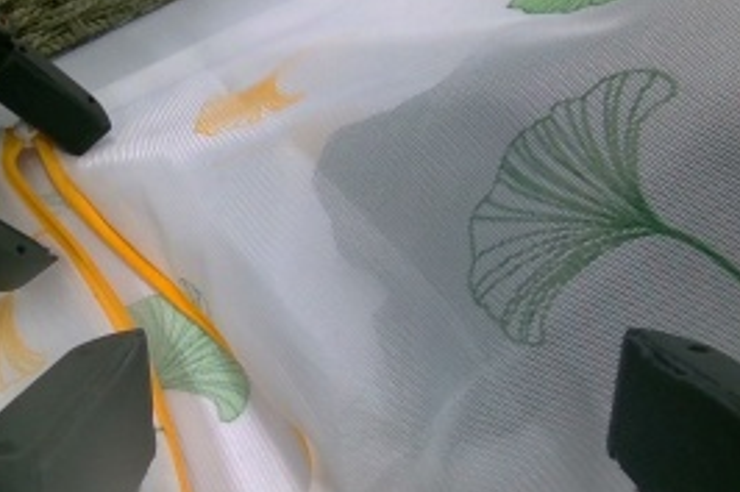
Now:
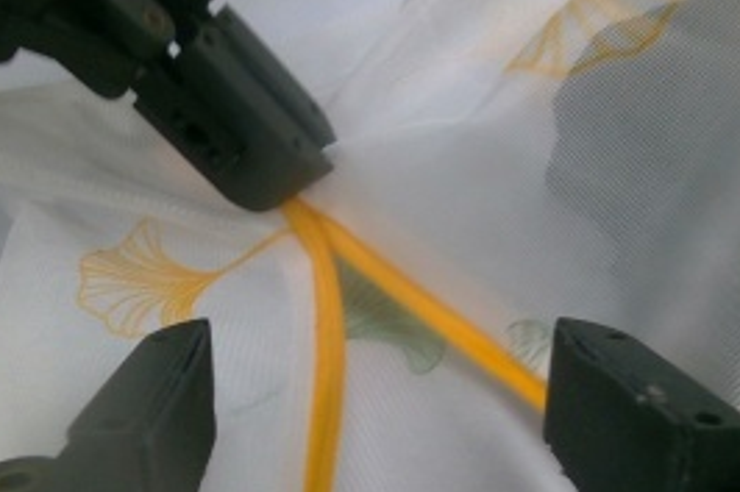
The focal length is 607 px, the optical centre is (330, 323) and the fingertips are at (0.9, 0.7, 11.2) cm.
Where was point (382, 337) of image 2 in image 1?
[191, 387]
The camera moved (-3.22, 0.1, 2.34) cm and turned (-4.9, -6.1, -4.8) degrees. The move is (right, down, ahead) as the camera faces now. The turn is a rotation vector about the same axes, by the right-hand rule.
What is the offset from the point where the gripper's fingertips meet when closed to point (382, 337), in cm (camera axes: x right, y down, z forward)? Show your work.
In image 1: (191, 387)
Lens distortion: small
With the camera's turn undone = (191, 387) rotated by (4.9, 6.1, 4.8) degrees = (256, 325)
Shift in x = 256 − 382 = -126 px
Pixels from centre = 256 − 330 = -74 px
Depth = (focal length × move right − pixels from centre × move ahead) ÷ shift = (607 × (-3.22) − (-74) × 2.34) ÷ (-126) = (-1954.54 − (-173.16)) ÷ (-126) = -1781.38 ÷ (-126) = 14.1 cm
Right of the camera = (x − centre x) × depth ÷ focal length = (382 − 330) × 14.1 ÷ 607 = 1.2 cm
Down from the camera = (y − centre y) × depth ÷ focal length = (337 − 323) × 14.1 ÷ 607 = 0.3 cm
Offset = (right, down, depth) − fingertips = (1.2, 0.3, 14.1) − (0.9, 0.7, 11.2) = (0.3, -0.4, 2.9) cm
If I closed now, would that point be between the fingertips? no
